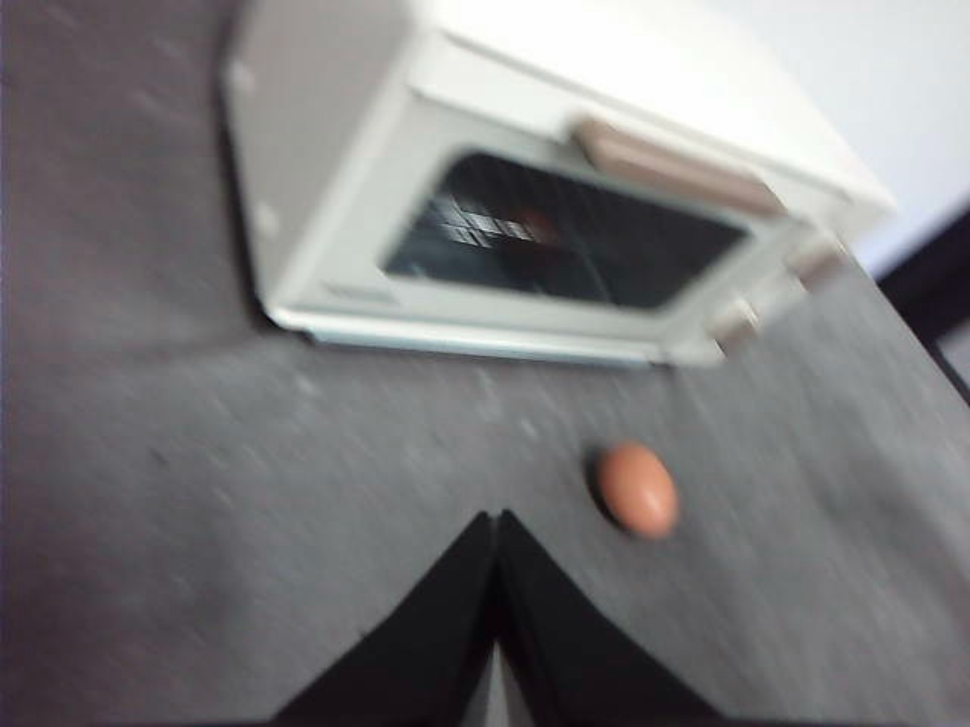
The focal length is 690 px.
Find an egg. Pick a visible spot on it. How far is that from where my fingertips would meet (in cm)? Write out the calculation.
Where the fingertips would meet: pixel (501, 529), depth: about 12.3 cm
Egg: pixel (635, 489), depth: about 42.4 cm
Ahead = object depth - fingertip depth = 42.4 - 12.3 = 30.1 cm
Right of the fingertips: about 8.5 cm
Down from the fingertips: about 4.8 cm
Distance = sqrt(ahead^2 + right^2 + down^2) = sqrt(30.1^2 + 8.5^2 + 4.8^2) = 31.6 cm
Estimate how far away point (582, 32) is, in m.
0.31
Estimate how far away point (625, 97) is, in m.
0.30
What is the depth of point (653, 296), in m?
0.46
